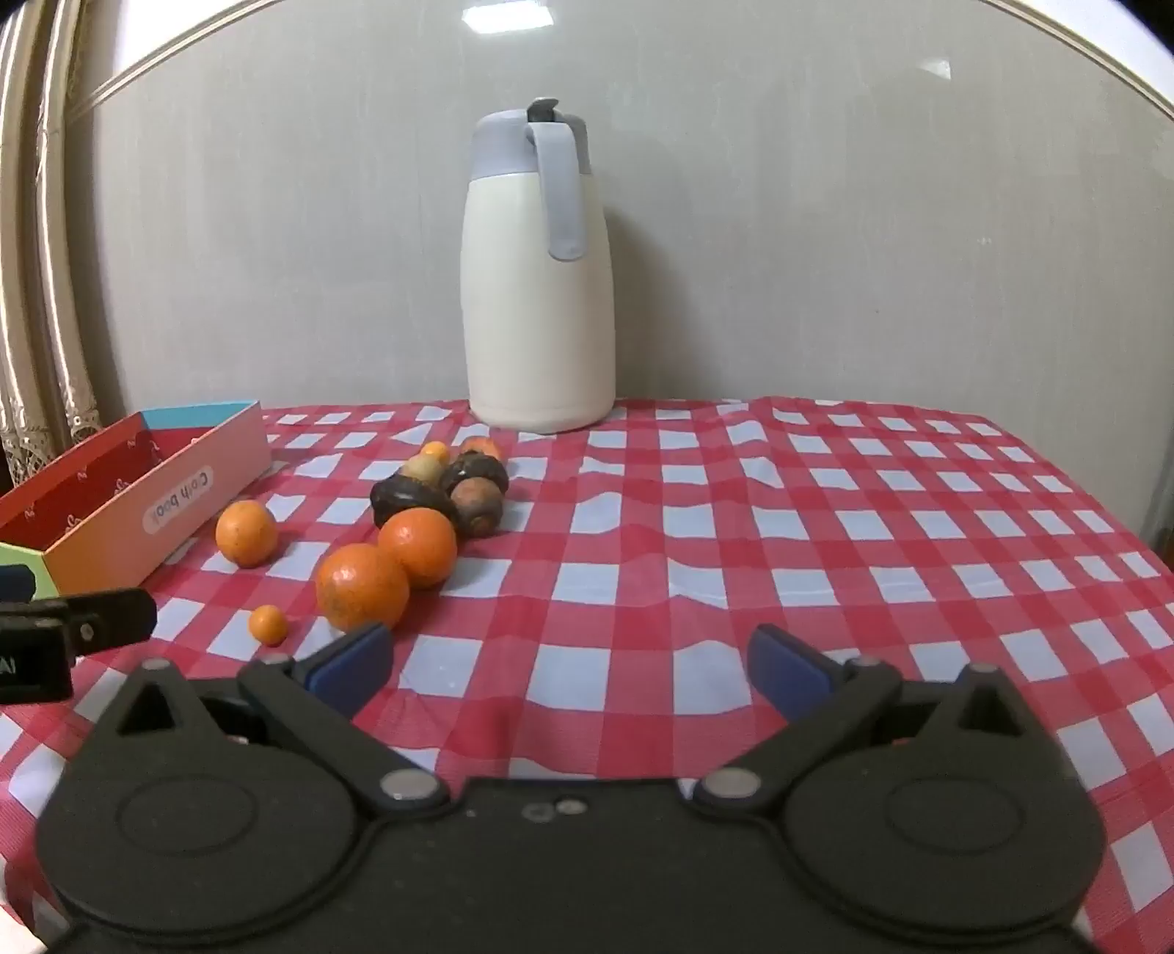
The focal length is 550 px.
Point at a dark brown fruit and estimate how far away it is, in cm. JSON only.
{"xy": [478, 498], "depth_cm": 29.9}
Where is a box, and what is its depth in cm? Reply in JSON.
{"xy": [103, 514], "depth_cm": 22.9}
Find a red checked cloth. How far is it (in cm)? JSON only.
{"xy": [580, 641], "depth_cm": 23.0}
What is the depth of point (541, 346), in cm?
41.2
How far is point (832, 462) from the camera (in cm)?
38.2
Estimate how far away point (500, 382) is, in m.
0.43
